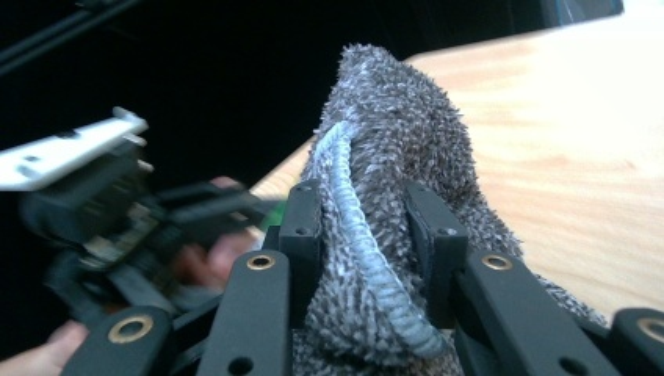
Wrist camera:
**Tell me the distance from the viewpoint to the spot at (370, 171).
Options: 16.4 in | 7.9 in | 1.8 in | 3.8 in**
3.8 in

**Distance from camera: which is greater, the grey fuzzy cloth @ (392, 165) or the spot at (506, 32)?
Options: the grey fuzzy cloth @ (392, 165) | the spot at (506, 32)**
the spot at (506, 32)

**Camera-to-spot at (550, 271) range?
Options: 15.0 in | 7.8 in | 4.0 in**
7.8 in

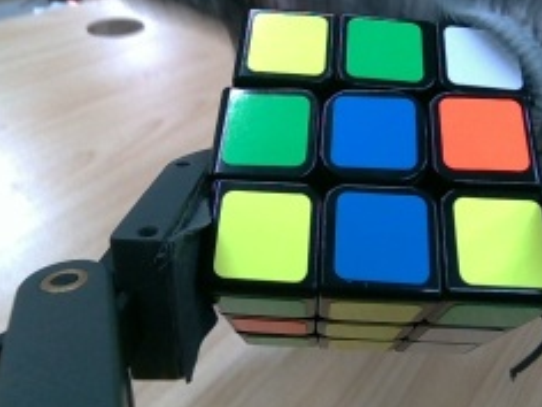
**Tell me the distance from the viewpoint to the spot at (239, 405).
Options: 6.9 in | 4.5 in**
6.9 in

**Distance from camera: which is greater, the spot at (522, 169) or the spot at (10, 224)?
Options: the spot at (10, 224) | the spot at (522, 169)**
the spot at (10, 224)

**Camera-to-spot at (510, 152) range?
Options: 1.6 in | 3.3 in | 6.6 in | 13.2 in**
3.3 in

